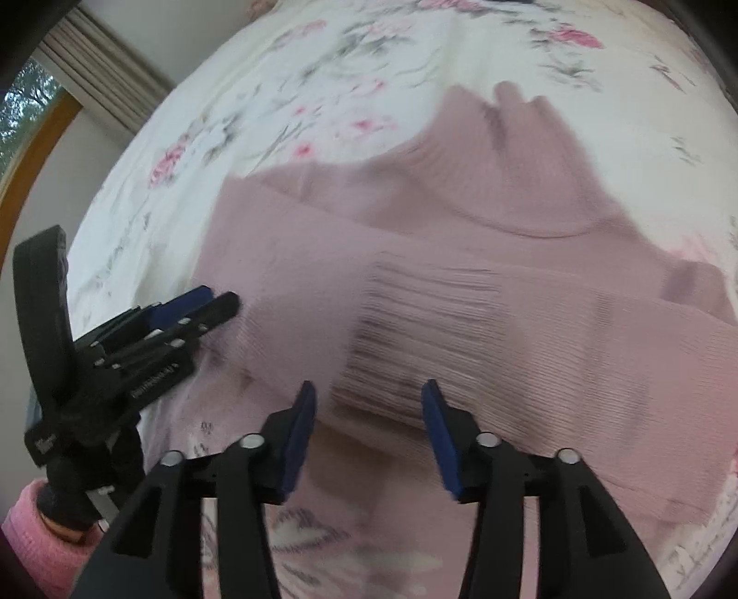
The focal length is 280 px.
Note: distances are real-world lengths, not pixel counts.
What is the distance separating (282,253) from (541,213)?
184 mm

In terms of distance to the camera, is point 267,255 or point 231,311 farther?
point 267,255

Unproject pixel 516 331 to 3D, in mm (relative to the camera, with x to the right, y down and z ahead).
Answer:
(79, 9, 139)

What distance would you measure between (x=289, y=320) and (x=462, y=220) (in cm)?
13.0

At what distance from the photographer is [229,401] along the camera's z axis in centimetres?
18.3

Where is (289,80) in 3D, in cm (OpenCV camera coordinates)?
(-11.3, -33.3, 29.1)

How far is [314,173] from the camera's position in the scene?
0.702 feet

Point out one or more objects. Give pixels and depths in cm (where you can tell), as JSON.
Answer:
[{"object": "pink sleeve", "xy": [32, 529]}, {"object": "cuff", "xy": [415, 322], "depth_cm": 15.8}]

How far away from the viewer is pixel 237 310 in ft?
0.595

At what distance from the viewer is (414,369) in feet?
0.495

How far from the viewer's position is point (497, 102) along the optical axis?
0.573ft

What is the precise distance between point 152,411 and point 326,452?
186 millimetres

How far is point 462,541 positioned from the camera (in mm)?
113

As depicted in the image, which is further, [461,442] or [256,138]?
[256,138]

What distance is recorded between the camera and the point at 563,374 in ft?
0.403

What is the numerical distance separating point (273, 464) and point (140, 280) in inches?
11.88

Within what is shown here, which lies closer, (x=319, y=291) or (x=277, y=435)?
(x=277, y=435)

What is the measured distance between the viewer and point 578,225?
0.462 feet
